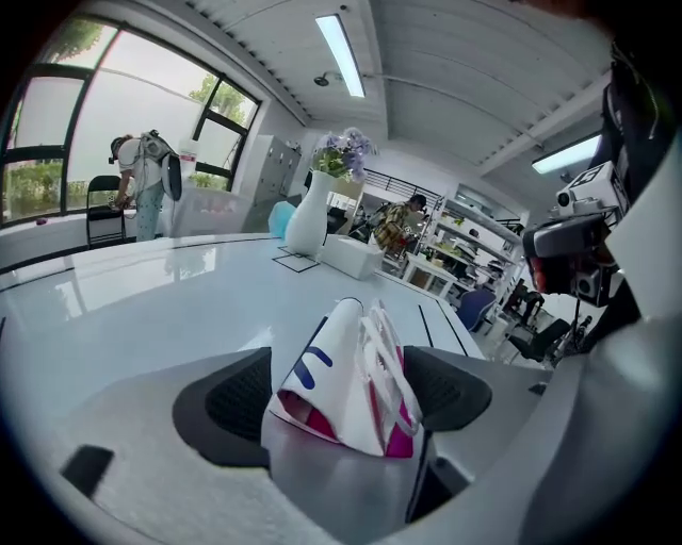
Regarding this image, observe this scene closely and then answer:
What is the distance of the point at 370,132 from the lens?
2687mm

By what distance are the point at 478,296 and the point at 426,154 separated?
111.70 inches

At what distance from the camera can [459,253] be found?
240.4 centimetres

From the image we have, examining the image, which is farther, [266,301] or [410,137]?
[410,137]

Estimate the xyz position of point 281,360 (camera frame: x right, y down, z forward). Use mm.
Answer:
(-51, 78, 123)

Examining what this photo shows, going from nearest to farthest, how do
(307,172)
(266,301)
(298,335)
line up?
(298,335)
(266,301)
(307,172)

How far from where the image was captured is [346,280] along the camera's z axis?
345 mm

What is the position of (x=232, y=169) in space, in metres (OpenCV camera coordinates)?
(-2.011, -1.848, 2.383)

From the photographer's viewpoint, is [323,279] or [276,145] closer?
[323,279]

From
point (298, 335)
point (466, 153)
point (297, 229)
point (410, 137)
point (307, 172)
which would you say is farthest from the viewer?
point (307, 172)

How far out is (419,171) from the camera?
6.784 metres

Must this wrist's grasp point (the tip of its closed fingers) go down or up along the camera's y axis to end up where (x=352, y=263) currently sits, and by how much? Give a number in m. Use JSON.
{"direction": "up", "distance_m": 0.067}

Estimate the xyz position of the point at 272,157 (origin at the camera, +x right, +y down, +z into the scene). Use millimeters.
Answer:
(-1164, -1895, 2280)

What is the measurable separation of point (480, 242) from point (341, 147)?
3.024m

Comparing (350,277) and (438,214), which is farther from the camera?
(438,214)

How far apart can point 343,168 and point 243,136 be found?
3332 millimetres

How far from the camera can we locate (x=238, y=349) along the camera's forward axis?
11.4 cm

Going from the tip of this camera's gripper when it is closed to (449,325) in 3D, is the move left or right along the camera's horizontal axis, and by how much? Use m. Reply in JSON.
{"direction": "right", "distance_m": 0.227}

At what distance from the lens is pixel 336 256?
379mm

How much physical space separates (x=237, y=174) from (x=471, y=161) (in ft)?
14.574

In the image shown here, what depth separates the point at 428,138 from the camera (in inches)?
90.21

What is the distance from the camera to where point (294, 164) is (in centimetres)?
287.2

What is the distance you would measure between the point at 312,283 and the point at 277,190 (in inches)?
125.15

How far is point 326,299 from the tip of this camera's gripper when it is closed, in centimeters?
13.9

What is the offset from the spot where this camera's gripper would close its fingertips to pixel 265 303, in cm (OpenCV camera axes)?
(-9.9, -1.1, 7.2)

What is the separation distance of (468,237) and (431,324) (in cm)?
294.6

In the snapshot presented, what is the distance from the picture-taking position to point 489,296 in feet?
3.821
